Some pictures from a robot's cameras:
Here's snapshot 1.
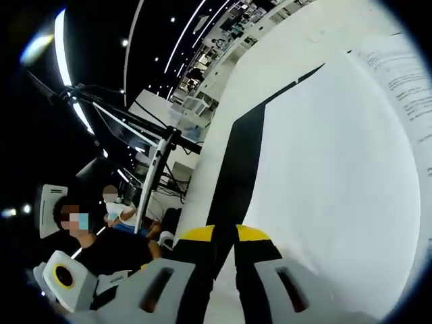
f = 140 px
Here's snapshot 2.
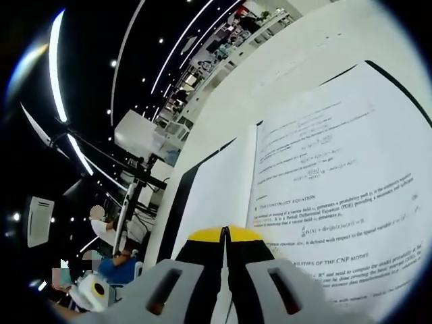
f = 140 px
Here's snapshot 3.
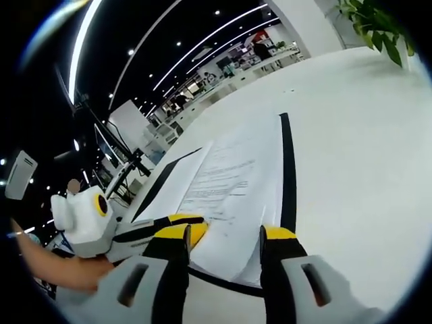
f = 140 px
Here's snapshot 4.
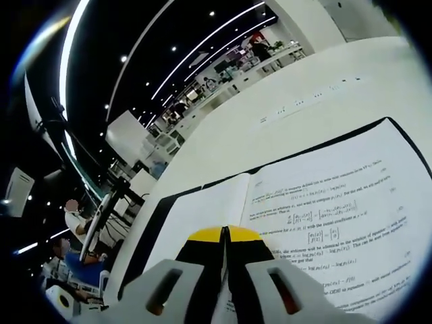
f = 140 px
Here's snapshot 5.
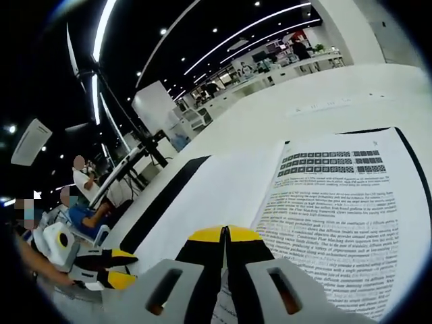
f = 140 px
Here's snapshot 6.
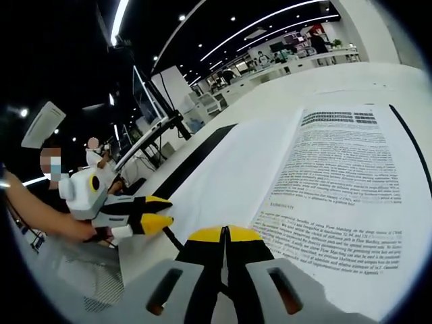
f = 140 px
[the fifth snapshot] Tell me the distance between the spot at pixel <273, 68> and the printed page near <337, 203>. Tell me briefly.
That's roughly 3355 mm.

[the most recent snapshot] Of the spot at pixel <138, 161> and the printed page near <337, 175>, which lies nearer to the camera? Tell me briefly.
The printed page near <337, 175>, by the look of it.

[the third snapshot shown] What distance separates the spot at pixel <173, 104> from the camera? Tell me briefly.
The depth is 4789 mm.

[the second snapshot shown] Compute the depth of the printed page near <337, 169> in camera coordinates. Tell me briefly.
I'd estimate 75 mm.

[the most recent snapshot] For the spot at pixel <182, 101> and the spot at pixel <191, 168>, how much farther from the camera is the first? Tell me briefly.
By about 3702 mm.

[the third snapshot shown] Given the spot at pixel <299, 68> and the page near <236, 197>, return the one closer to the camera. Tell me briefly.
Looks like the page near <236, 197>.

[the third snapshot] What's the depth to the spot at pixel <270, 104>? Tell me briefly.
367 mm or so.

